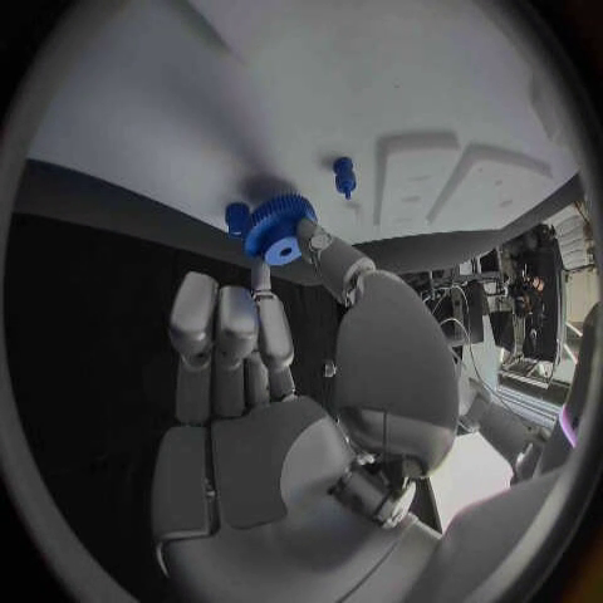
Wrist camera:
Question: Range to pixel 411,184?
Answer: Depth: 10.1 centimeters.

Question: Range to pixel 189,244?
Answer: Depth: 20.6 centimeters.

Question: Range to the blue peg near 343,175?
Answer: Depth: 9.5 centimeters.

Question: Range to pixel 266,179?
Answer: Depth: 11.1 centimeters.

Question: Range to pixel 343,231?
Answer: Depth: 20.9 centimeters.

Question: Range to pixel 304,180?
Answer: Depth: 11.5 centimeters.

